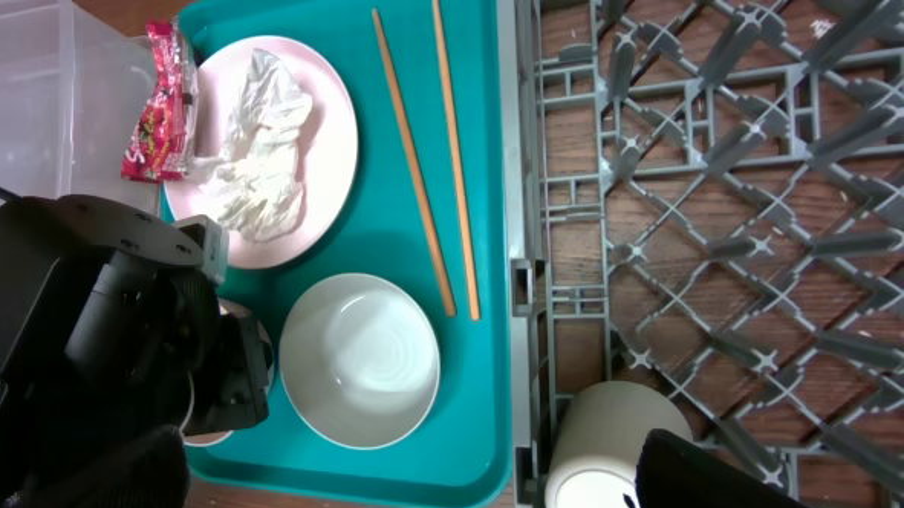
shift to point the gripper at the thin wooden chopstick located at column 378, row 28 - Left by 27 millimetres; up by 85 millimetres.
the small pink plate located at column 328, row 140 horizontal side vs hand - Left.
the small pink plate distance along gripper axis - 322 millimetres.
